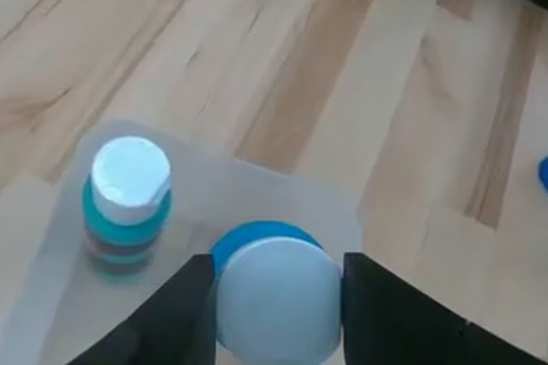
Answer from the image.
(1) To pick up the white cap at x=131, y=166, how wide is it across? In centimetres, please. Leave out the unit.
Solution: 2.6
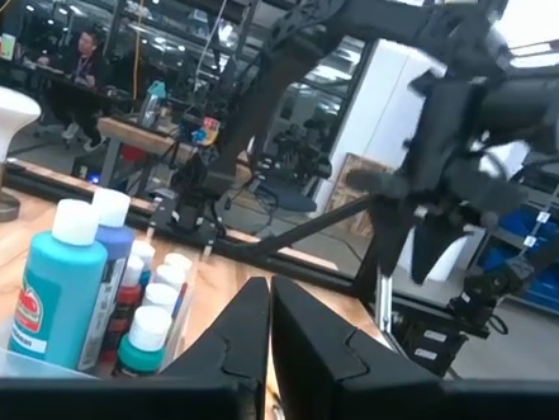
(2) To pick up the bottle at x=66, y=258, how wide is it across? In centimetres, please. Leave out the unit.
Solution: 4.9
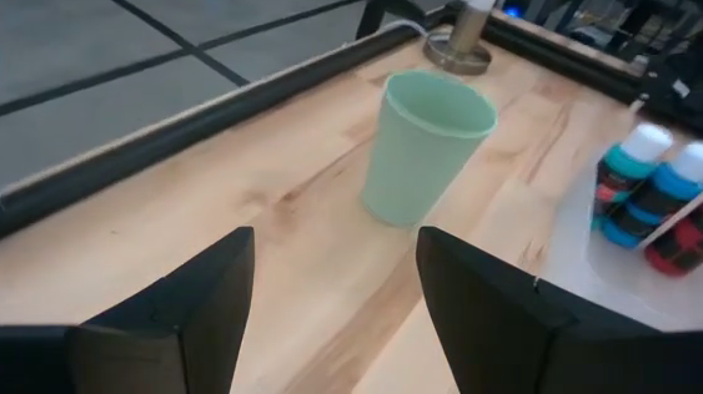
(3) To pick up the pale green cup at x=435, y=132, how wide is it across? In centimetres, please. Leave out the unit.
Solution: 6.9
